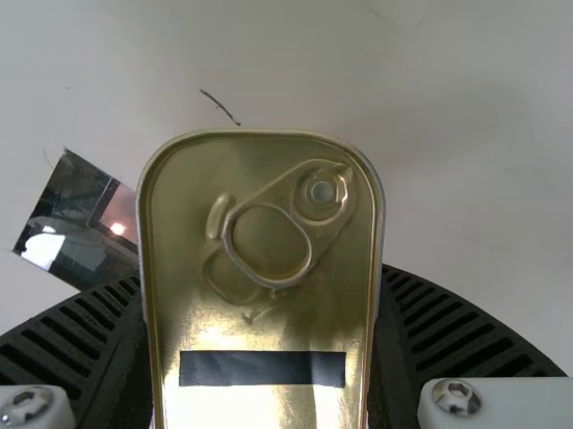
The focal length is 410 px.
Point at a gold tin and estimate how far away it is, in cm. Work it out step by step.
Pixel: (275, 422)
Endpoints: (145, 314), (376, 314)
Span in pixels = 376 - 145 = 231 px
Actual span ≈ 5.1 cm
Distance from the camera = focal length * actual span / span in pixels = 410 * 5.1 / 231 = 9.1 cm
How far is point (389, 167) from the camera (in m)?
0.19
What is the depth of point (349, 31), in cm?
17.3
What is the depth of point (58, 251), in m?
0.20
